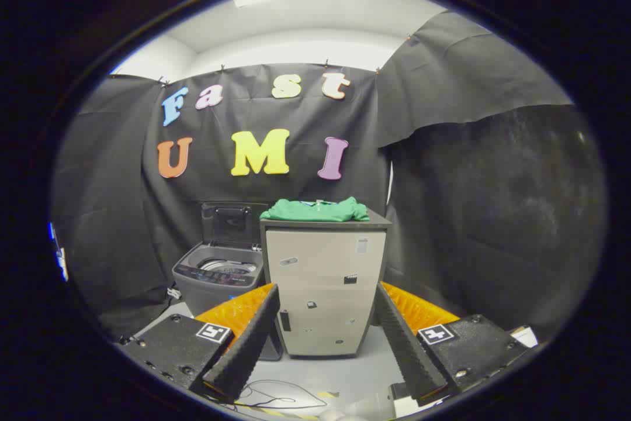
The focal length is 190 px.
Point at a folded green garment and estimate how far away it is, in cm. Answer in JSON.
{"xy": [315, 210], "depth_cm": 62.4}
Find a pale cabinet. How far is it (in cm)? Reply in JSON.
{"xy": [324, 280], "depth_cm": 56.0}
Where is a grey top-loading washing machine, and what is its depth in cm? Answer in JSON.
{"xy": [217, 280], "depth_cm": 53.1}
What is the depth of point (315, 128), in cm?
104.0
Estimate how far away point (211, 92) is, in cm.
83.9
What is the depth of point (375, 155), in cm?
107.6
